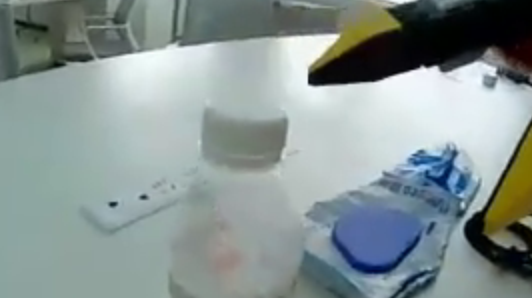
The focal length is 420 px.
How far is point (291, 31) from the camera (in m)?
2.296
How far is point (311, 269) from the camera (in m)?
0.336
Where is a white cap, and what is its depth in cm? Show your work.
Location: (235, 141)
Opposite edges: (203, 135), (285, 140)
Span in the image = sqrt((285 - 203)**2 + (140 - 135)**2) = 82 px
Real span ~ 3.0 cm
Depth = focal length * real span / span in the image = 420 * 3.0 / 82 = 15.4 cm
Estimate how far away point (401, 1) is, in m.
2.430
